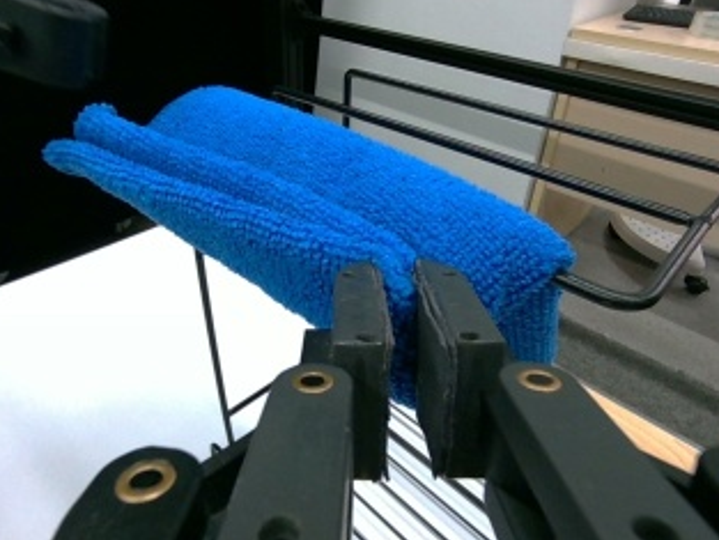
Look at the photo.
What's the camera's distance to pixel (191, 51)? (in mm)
1418 millimeters

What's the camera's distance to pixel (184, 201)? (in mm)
149 millimeters

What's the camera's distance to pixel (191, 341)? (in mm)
467 millimeters

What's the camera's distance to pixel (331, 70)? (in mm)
1742 millimeters

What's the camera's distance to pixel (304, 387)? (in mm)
67 millimeters

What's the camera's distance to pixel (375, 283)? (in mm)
97 millimeters

